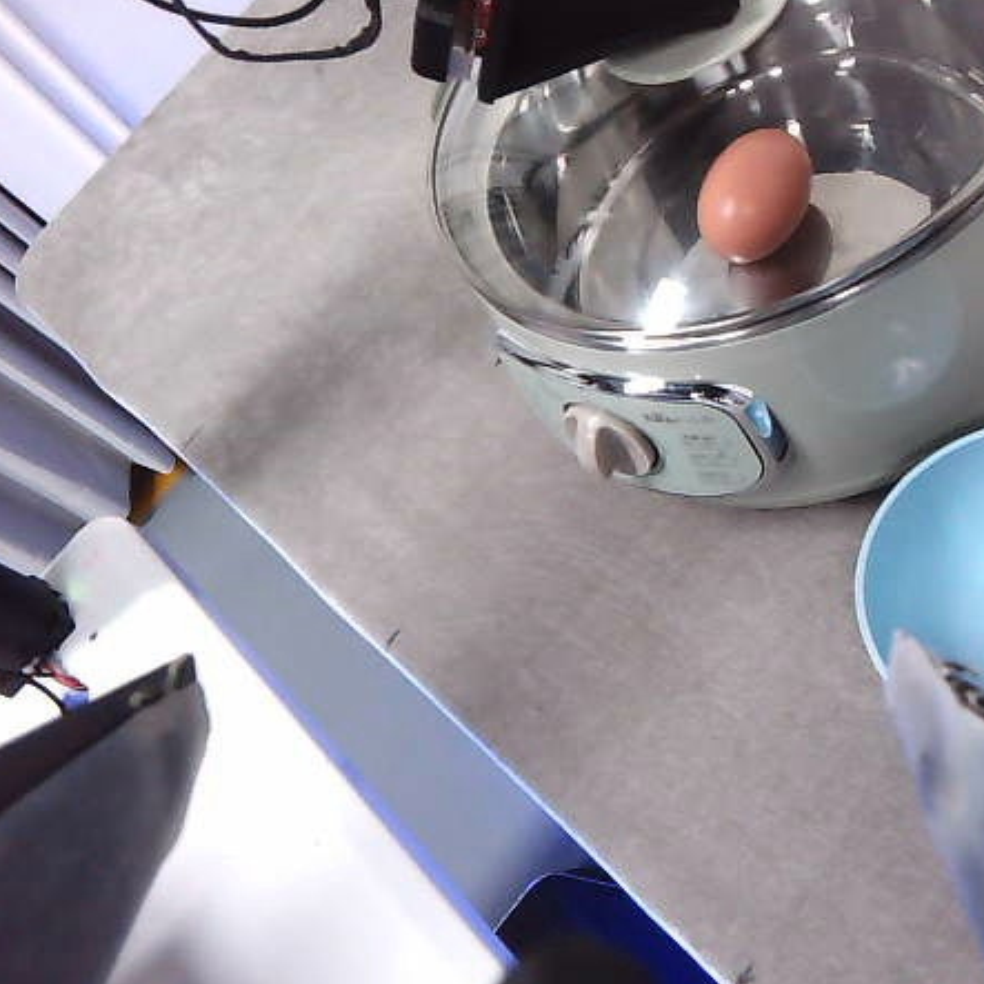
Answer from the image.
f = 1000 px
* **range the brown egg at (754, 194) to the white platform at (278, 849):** 35.1 centimetres
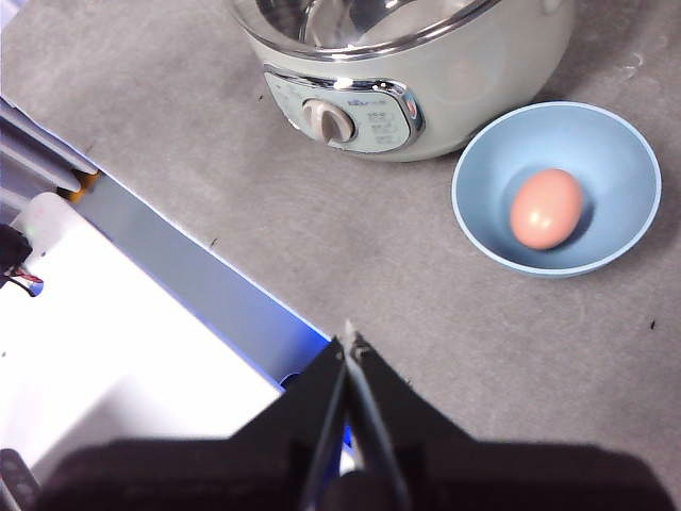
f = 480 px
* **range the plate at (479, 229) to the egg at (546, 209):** 4.4 centimetres
